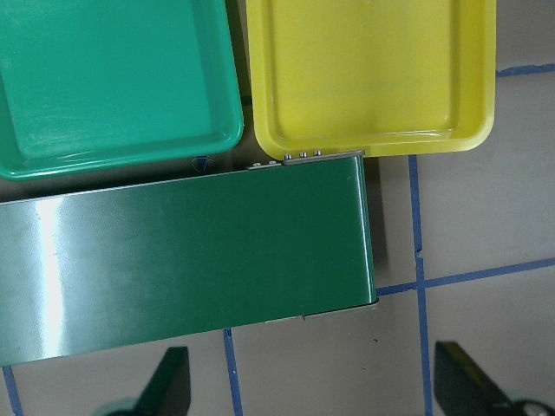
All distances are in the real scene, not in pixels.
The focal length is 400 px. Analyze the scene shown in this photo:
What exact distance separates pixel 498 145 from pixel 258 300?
0.336 meters

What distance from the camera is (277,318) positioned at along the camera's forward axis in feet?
1.296

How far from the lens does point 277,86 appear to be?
1.418 feet

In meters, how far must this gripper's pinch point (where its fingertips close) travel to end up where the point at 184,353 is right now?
0.050

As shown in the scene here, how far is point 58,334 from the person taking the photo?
371 mm

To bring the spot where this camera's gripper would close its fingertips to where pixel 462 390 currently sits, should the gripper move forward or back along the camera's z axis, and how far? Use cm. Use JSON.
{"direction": "back", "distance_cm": 3.7}

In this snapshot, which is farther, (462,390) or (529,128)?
(529,128)

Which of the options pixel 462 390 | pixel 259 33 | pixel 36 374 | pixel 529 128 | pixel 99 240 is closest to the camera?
pixel 462 390

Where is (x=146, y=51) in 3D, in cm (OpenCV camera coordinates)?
(-13.9, -15.9, 41.2)

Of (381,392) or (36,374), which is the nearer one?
(36,374)

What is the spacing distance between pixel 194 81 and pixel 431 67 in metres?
0.263

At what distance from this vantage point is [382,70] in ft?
1.462

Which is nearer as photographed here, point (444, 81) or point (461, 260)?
point (444, 81)

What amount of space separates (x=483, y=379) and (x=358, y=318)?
377 millimetres

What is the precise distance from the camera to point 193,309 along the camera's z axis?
0.384m

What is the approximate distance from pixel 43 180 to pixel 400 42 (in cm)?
41.0

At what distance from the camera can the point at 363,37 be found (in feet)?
1.436

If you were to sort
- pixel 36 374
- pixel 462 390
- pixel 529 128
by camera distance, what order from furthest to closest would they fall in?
pixel 529 128 → pixel 36 374 → pixel 462 390

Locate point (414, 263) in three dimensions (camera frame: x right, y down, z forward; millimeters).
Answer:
(160, 69, 484)

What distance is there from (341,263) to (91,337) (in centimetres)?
24.7

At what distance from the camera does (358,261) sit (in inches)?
15.73

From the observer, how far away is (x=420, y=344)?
500 mm

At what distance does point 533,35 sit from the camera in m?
0.464

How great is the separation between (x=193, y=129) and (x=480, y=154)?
334 mm

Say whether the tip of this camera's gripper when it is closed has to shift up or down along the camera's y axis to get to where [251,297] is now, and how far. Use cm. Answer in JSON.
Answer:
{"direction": "down", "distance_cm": 3.0}

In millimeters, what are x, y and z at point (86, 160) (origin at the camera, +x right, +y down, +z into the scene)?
(-197, -45, 404)

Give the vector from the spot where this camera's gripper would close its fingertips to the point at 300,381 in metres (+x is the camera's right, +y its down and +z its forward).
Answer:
(0.011, 0.154, 0.326)
